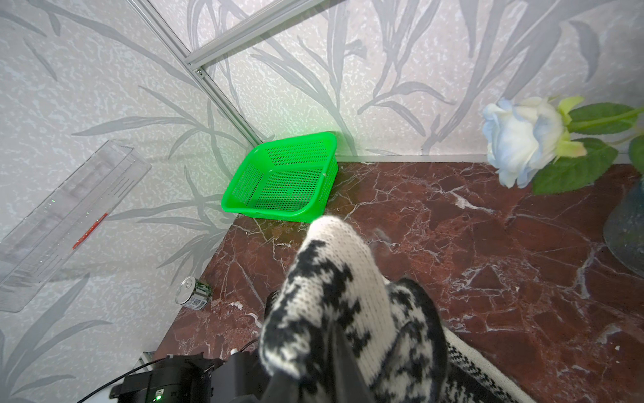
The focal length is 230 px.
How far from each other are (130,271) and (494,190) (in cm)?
91.3

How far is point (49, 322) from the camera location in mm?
525

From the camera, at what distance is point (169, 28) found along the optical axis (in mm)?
617

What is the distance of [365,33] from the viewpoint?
426mm

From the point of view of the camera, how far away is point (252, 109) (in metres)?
0.754

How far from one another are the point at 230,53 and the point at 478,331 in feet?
2.535

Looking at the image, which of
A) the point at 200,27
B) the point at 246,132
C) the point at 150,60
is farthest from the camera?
the point at 246,132

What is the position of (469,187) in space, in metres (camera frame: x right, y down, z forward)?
(0.322, -0.029, 0.469)

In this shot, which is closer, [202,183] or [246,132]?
[202,183]

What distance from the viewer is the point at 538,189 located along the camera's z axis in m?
0.221

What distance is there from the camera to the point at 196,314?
2.150ft

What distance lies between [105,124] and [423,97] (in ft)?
2.485

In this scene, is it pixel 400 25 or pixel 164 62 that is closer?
pixel 400 25

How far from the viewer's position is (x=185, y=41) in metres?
0.634

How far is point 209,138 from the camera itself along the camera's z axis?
29.91 inches

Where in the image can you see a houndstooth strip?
(330, 279)

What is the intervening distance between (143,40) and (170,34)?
6.9cm

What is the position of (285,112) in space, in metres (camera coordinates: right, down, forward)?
(-0.090, -0.260, 0.698)
